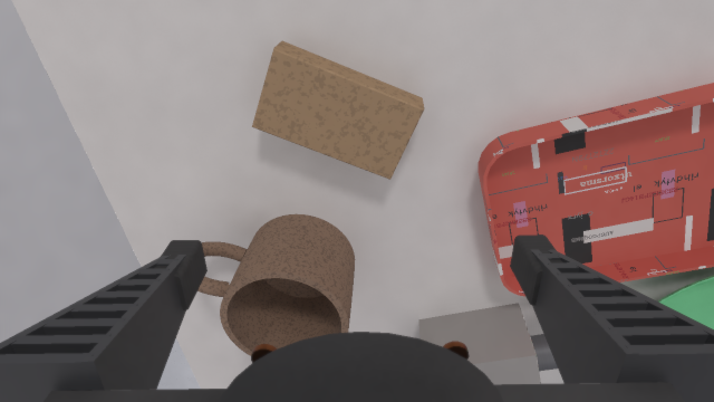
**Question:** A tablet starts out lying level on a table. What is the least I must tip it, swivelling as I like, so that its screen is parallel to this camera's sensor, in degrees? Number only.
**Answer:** 30

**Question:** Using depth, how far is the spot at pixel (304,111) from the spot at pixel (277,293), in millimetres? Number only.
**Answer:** 154

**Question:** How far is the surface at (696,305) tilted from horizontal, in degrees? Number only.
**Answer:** 0

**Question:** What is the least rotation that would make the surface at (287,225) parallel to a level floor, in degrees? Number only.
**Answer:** 89

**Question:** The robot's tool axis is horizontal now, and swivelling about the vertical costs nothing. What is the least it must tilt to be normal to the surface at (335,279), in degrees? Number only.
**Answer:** 0

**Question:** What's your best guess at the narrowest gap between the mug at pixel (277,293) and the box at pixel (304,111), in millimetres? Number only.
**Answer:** 57

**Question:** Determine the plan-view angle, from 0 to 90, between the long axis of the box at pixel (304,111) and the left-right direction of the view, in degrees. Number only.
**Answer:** 21

